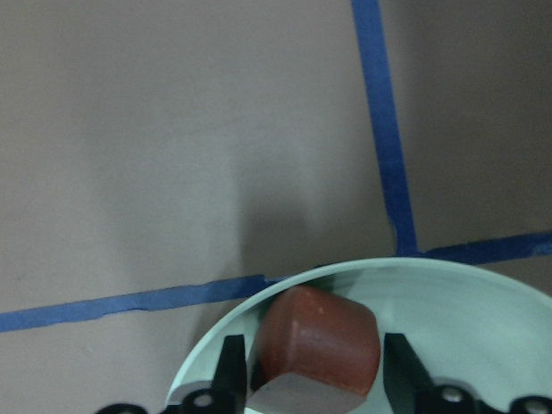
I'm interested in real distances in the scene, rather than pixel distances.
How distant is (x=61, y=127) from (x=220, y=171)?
0.234ft

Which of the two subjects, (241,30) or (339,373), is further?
(241,30)

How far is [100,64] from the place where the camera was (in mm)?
171

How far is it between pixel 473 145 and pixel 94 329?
0.189m

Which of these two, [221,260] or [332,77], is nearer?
[332,77]

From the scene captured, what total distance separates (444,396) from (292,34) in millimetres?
133

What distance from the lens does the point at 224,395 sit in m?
0.112

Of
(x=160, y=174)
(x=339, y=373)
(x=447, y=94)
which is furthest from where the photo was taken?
(x=160, y=174)

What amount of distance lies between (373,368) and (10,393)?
19.3cm

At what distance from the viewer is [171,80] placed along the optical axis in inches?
6.67

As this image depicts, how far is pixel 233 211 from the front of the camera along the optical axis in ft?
0.585

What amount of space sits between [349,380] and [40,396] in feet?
0.558

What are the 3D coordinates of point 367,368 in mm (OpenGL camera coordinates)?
(30, -53, -136)

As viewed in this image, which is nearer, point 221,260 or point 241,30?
point 241,30

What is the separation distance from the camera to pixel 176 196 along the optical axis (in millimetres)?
180

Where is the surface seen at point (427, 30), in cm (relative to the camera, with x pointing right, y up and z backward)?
(5.6, 6.6, -15.4)

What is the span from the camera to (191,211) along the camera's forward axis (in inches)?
7.11

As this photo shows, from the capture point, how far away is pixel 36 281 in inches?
7.79

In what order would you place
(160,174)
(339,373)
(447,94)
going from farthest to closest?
(160,174) → (447,94) → (339,373)

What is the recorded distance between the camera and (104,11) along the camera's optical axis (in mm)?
166

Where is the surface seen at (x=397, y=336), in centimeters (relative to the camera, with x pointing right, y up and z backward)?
(4.4, -4.7, -15.0)

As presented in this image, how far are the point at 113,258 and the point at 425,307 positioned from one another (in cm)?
13.8

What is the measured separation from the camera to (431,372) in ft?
0.578
